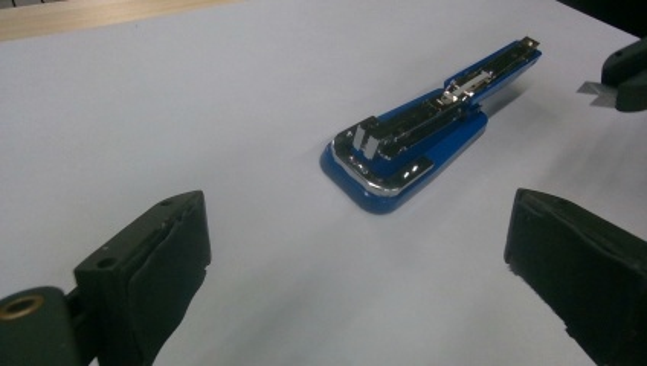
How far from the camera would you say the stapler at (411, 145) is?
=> 19.5 centimeters
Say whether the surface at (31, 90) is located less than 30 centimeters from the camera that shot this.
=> yes
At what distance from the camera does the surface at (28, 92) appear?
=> 21.4 centimeters
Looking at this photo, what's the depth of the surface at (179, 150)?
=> 20.2 centimeters
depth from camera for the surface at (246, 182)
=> 19.4 centimeters
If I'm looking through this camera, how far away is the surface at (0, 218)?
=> 16.0 centimeters
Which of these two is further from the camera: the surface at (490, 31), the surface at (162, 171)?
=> the surface at (490, 31)
